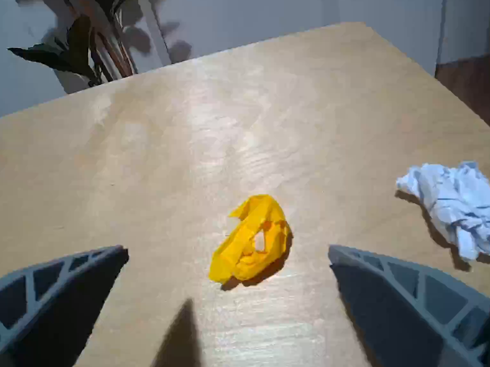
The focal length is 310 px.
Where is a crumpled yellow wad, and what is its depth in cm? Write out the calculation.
Location: (252, 242)
Endpoints: (238, 281), (273, 198)
Span in pixels = sqrt((273 - 238)^2 + (281 - 198)^2) = 90 px
Real span: about 4.5 cm
Depth = focal length * real span / span in pixels = 310 * 4.5 / 90 = 15.5 cm
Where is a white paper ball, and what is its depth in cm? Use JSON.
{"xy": [455, 206], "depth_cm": 12.9}
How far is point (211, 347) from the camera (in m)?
0.137
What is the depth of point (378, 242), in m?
0.155
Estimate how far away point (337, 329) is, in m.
0.130
